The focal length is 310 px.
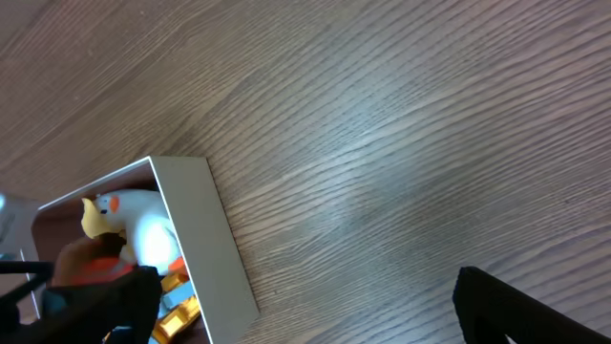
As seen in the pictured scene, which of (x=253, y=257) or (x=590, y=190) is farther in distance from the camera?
(x=253, y=257)

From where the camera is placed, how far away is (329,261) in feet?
1.08

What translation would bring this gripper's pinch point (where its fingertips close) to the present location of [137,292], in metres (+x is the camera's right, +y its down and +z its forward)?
(-0.045, -0.001, -0.010)

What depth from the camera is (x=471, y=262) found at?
11.57 inches

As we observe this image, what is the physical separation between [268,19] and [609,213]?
1.225 feet

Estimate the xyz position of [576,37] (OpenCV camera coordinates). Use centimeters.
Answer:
(23.9, -11.6, 26.9)

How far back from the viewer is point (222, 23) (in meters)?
0.36

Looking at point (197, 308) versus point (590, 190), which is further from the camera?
point (197, 308)

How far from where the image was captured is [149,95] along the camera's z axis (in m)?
0.39

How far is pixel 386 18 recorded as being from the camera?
310 millimetres

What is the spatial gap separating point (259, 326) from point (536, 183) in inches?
12.57

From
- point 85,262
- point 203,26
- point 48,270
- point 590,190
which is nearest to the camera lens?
point 590,190

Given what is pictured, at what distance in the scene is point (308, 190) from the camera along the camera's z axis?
0.34m

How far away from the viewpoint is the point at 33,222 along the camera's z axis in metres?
0.34

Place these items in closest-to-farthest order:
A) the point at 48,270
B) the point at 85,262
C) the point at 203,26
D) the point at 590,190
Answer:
the point at 590,190, the point at 48,270, the point at 85,262, the point at 203,26

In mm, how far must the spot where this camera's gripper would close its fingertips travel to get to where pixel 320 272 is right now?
251

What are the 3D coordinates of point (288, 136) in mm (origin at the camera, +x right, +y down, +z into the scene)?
(-15, -38, 340)

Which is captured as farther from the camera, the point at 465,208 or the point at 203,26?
the point at 203,26

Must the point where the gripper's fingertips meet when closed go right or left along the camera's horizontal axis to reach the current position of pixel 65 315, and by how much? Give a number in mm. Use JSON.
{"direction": "left", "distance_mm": 49}

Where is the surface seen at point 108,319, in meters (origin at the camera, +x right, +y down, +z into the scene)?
(-0.046, 0.035, 0.073)

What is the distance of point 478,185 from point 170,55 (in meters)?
0.37

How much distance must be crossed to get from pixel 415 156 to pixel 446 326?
0.17 metres

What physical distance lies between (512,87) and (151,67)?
0.40 m

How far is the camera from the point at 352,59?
32.0cm

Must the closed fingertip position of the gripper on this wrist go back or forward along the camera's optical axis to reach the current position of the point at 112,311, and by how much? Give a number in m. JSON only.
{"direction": "back", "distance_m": 0.021}

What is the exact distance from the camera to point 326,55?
1.073ft

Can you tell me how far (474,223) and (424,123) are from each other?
0.11 meters
